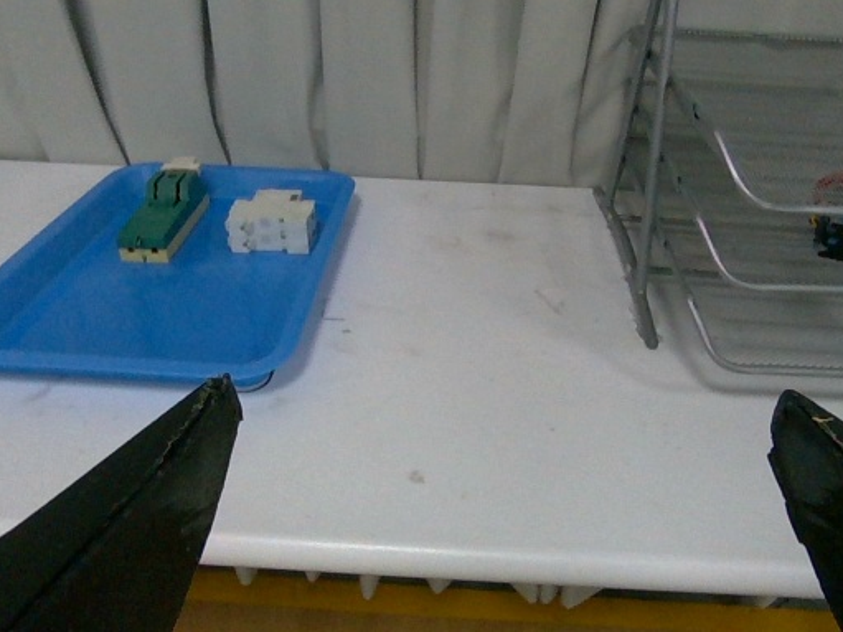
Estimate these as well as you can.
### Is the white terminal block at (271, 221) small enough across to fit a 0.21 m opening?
Yes.

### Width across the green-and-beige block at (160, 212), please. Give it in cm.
About 5.7 cm.

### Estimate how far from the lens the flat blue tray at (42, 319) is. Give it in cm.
About 53.0 cm.

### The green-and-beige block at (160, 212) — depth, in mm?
About 639 mm.

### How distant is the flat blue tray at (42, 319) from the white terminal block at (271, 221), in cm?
About 20.2 cm.

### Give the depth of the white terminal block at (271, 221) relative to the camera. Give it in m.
About 0.609 m.

